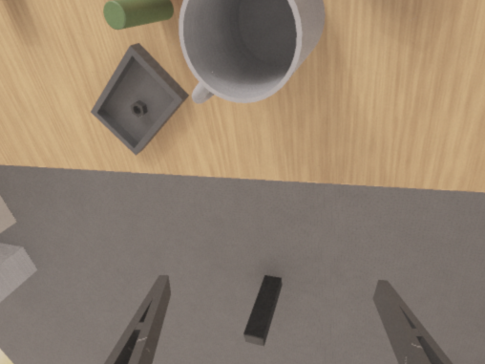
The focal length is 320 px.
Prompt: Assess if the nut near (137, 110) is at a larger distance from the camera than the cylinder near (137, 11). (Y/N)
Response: Y

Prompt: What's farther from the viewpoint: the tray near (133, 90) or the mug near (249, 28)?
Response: The tray

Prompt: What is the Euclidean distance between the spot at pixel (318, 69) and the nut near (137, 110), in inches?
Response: About 8.3 in

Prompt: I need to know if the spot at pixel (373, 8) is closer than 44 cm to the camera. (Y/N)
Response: Y

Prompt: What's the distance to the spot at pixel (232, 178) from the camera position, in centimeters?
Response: About 158.5 cm

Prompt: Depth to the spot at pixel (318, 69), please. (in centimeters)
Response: About 28.7 cm

